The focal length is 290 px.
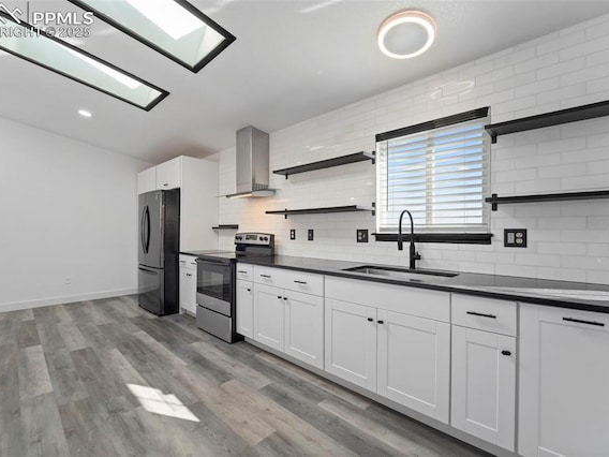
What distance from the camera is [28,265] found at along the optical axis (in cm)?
445

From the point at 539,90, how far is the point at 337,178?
170cm

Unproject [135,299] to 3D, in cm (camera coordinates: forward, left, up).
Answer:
(503, 294, -124)

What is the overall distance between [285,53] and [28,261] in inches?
196

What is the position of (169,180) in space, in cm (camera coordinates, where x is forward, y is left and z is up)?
(440, 205, 72)

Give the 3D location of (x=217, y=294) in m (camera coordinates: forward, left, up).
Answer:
(3.30, 1.00, -0.75)

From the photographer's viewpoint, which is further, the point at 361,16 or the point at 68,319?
the point at 68,319

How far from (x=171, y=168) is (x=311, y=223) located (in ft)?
8.24

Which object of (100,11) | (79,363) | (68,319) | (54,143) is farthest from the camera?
(54,143)

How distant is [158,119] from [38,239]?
282 cm

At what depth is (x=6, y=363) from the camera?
264cm

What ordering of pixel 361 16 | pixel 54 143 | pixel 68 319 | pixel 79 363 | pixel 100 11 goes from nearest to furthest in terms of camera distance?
pixel 361 16 < pixel 100 11 < pixel 79 363 < pixel 68 319 < pixel 54 143

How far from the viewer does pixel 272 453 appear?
1.61 meters

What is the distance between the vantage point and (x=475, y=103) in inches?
85.8

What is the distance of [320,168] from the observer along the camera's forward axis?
3175 mm

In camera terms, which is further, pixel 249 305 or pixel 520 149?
pixel 249 305

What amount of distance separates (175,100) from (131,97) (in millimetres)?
723

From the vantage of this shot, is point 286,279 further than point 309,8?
Yes

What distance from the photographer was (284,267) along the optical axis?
8.42 feet

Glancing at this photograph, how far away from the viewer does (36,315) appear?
4071 millimetres

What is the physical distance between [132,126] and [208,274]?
8.25 feet

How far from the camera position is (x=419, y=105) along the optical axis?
2.46 m

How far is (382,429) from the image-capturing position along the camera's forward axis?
5.86ft
